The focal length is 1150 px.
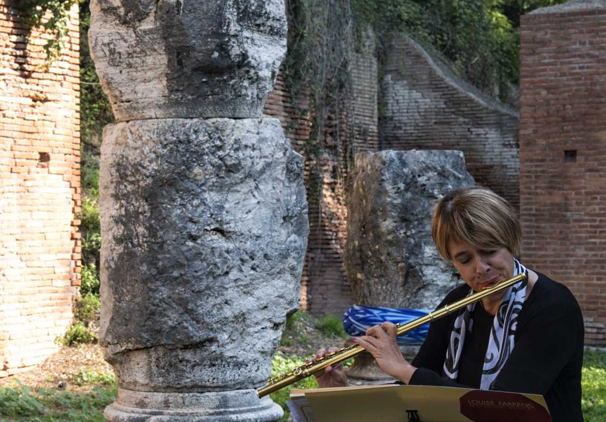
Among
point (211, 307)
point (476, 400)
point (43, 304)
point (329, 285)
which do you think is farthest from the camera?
point (329, 285)

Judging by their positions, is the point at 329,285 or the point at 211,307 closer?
the point at 211,307

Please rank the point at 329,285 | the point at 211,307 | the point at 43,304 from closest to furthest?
1. the point at 211,307
2. the point at 43,304
3. the point at 329,285

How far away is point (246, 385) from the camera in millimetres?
5298

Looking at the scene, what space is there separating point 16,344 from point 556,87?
6.22m

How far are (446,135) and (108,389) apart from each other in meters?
9.97

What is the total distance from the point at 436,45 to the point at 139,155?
16.4 meters

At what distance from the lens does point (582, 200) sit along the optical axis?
1231cm

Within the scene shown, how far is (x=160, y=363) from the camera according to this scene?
5208 mm

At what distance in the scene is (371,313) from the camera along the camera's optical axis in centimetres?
846

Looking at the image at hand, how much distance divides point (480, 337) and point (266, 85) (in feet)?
7.42

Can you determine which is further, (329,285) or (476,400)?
(329,285)

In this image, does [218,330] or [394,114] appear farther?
[394,114]

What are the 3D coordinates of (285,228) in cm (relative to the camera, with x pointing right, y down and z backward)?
(-8, 8, -539)

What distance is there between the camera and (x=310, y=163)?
15.8 metres

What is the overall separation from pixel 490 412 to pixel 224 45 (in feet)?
8.61

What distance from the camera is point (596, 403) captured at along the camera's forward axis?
31.7ft

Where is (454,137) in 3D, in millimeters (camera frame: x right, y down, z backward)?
(2430, -1185, -18548)

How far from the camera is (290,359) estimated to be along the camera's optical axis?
1161cm

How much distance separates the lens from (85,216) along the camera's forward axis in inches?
485

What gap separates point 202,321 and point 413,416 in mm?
2049

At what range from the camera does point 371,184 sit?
929 cm

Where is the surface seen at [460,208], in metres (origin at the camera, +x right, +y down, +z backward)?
(0.46, -0.01, -3.38)
